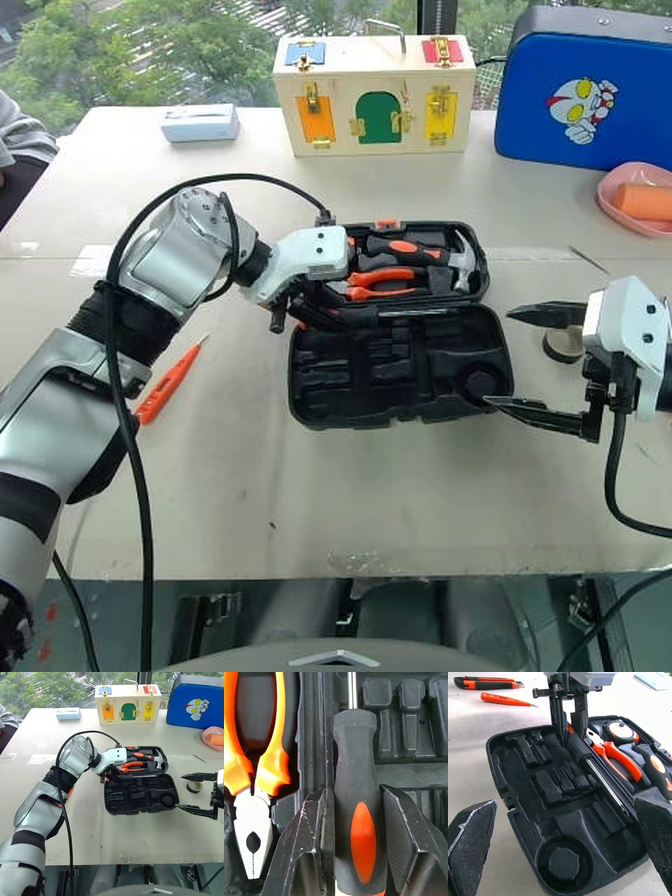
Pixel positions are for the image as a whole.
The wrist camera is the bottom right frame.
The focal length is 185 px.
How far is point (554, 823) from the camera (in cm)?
20.9
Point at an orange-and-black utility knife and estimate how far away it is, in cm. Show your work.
Location: (486, 682)
Edges: (454, 682), (523, 685)
Apparent size = √((523 − 454)² + (685 − 682)²) = 69 px
True size ≈ 15.3 cm
Depth = focal length × true size ÷ apparent size = 185 × 15.3 ÷ 69 = 41.0 cm
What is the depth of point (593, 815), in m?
0.23
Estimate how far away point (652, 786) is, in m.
0.26
